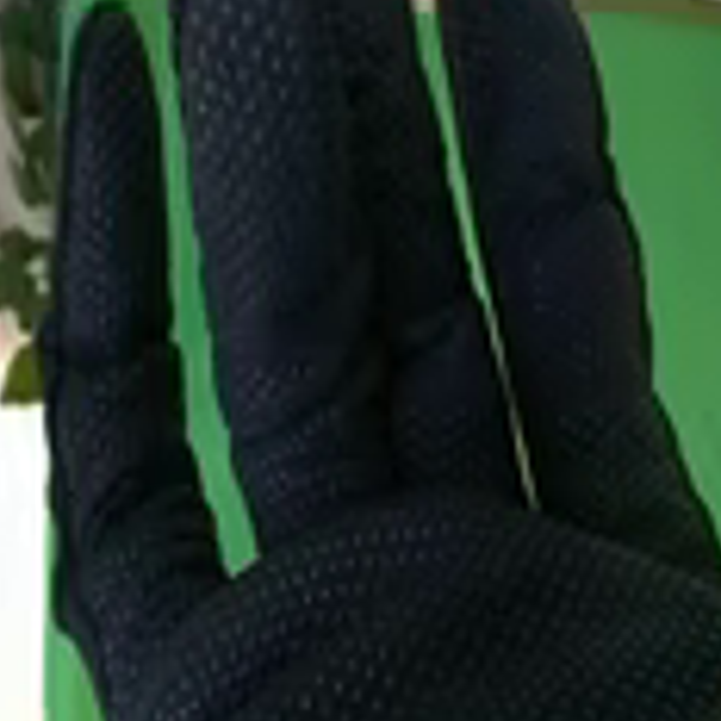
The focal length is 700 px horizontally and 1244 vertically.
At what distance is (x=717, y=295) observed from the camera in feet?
2.14

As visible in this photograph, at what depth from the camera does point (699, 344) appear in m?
0.66

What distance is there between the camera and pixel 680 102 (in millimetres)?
654

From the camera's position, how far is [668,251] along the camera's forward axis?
666 millimetres

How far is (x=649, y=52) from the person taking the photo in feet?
2.17

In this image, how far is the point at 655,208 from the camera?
66.8cm

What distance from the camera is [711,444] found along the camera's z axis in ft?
2.17

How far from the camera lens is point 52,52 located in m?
3.20
